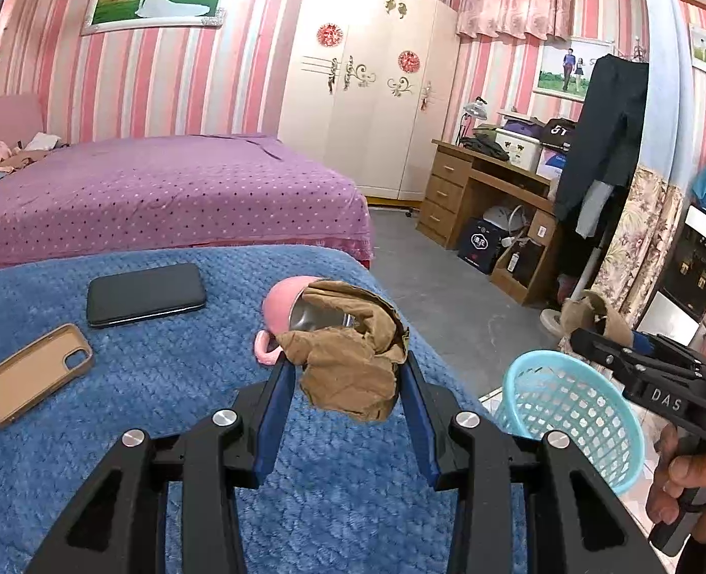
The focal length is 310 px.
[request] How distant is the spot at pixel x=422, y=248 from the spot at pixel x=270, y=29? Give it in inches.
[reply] 91.1 inches
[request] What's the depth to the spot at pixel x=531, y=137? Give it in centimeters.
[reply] 170.8 centimeters
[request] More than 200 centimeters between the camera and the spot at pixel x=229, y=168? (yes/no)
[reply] No
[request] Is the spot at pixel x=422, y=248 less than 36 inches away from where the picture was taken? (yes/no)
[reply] No
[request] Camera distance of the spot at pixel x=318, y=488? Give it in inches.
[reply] 7.6 inches
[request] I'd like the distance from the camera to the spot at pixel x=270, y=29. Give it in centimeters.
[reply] 198.7 centimeters
